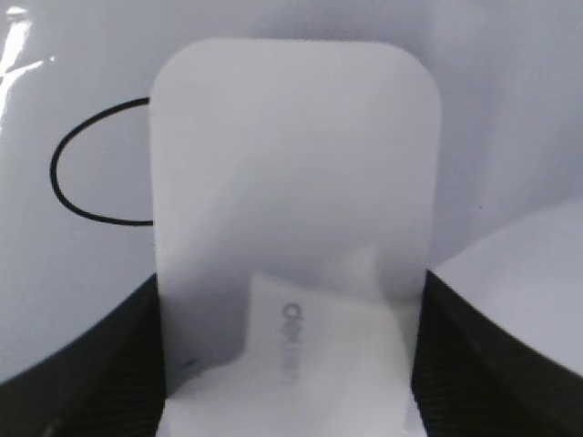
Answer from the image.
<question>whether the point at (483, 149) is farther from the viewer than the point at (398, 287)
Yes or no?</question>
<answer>Yes</answer>
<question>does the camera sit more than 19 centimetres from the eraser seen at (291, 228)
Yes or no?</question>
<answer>No</answer>
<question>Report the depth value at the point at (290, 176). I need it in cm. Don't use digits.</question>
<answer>Nine centimetres</answer>
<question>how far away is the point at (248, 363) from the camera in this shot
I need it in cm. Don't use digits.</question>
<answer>Ten centimetres</answer>
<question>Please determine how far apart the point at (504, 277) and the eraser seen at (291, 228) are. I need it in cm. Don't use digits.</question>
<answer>Nine centimetres</answer>
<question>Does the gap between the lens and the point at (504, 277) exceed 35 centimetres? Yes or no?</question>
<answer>No</answer>
